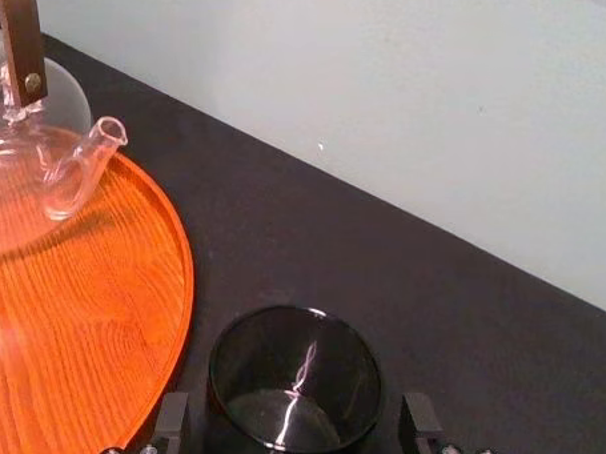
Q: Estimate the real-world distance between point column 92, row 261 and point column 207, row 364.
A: 3.7 inches
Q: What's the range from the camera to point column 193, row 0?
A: 16.8 inches
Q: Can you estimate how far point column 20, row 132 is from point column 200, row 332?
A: 5.3 inches
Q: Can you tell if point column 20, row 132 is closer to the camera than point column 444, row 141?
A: Yes
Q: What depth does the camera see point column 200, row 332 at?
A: 10.6 inches
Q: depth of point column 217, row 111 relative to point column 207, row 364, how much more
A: 8.2 inches
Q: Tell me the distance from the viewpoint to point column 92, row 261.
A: 11.4 inches
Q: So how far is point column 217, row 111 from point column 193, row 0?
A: 3.5 inches
